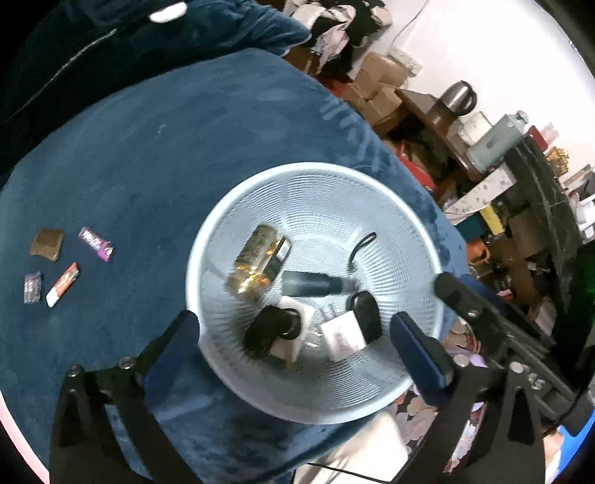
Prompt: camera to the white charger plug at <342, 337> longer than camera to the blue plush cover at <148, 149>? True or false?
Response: false

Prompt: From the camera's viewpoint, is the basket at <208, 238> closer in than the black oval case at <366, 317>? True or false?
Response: true

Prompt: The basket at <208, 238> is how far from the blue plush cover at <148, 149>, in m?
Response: 0.258 metres

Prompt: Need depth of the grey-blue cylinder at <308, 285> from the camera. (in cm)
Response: 24.2 centimetres

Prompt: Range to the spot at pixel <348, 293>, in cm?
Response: 26.8 centimetres

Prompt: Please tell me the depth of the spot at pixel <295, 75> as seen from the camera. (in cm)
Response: 47.0 centimetres

